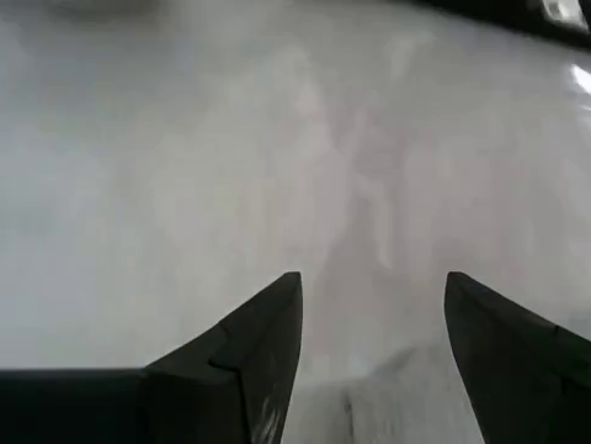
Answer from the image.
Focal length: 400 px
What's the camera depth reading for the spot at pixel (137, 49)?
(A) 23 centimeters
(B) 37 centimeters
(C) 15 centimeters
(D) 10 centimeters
A

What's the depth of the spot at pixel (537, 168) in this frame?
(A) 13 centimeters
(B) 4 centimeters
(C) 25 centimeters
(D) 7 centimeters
C

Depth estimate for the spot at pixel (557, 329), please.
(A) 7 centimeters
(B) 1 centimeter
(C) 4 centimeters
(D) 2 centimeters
A

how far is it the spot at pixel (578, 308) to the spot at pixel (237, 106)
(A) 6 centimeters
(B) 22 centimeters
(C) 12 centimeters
B

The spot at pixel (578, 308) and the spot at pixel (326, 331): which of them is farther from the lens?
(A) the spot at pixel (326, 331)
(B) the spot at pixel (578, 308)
B

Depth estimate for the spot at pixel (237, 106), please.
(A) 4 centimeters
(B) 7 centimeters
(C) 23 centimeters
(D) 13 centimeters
C

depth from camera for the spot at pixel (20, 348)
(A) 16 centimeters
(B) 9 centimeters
A

